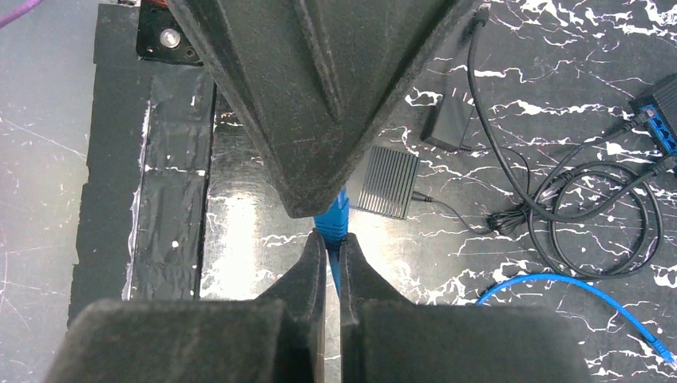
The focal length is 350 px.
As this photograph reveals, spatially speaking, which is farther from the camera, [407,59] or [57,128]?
[57,128]

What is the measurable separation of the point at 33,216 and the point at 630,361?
0.651m

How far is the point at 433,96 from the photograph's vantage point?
38.0cm

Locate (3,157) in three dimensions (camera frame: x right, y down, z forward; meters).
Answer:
(-0.335, -0.037, 0.342)

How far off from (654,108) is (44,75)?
2.132ft

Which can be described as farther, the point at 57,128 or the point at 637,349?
the point at 637,349

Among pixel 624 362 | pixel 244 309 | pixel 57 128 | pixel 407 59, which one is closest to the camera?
pixel 244 309

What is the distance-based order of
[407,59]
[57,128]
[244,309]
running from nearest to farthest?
[244,309], [407,59], [57,128]

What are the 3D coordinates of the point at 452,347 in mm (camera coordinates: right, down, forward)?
(10, 14, 31)

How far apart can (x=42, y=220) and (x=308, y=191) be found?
1.231 feet

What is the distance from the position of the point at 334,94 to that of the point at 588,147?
421 millimetres

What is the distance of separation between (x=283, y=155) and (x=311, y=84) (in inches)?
0.84

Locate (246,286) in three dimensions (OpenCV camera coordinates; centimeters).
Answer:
(-9.5, 9.3, 35.4)

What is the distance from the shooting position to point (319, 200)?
4.05 inches

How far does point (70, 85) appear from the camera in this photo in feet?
1.150

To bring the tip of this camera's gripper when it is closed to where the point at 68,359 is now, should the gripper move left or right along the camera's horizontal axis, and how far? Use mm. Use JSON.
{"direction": "left", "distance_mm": 16}

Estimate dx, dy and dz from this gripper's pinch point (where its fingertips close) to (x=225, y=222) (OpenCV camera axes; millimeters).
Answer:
(-109, 10, 206)

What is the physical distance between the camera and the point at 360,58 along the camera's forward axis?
78mm

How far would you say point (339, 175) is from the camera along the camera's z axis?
0.098 meters

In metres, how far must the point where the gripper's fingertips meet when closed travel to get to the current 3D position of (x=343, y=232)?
0.015

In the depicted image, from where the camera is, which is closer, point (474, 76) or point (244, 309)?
point (244, 309)

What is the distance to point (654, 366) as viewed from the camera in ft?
1.255

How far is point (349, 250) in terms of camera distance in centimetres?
11.9

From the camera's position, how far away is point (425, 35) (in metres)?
0.072

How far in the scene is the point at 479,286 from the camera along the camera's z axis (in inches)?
14.66

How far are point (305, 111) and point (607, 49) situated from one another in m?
0.472

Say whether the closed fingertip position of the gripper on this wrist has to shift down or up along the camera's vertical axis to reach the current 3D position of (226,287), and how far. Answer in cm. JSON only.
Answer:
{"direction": "down", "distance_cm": 7.7}
